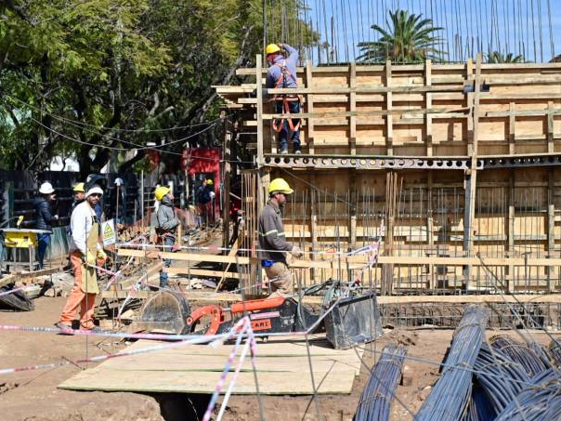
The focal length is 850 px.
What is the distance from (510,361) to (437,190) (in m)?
5.89

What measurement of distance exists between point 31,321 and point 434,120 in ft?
23.4

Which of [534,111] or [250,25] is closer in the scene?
[534,111]

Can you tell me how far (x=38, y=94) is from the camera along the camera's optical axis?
1022 inches

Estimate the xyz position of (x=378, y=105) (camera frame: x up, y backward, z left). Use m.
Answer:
(1.77, -14.37, -1.65)

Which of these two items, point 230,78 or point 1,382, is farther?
point 230,78

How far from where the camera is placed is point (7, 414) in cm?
746

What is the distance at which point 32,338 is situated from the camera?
11.0 meters

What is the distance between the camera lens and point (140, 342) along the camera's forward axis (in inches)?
416

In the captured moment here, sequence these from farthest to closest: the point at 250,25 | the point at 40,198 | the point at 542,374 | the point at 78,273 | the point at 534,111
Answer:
the point at 250,25
the point at 40,198
the point at 534,111
the point at 78,273
the point at 542,374

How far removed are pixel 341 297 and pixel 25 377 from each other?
11.8 feet

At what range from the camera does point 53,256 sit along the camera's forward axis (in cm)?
2217

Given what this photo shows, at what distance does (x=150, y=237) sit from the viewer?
18522mm

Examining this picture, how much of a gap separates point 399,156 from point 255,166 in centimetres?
239

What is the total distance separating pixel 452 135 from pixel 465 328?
5019 millimetres

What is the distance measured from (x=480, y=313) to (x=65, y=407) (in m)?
5.55

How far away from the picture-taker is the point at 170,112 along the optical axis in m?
36.4

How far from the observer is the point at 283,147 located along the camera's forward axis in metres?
14.1

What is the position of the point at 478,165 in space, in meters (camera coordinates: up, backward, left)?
(0.73, -13.92, -3.24)

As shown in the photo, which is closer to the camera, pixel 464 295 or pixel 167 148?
pixel 464 295

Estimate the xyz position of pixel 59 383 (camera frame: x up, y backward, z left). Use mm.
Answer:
(-1737, -8595, 2218)

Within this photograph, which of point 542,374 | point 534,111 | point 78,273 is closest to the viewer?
point 542,374

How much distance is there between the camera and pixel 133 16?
2643 cm
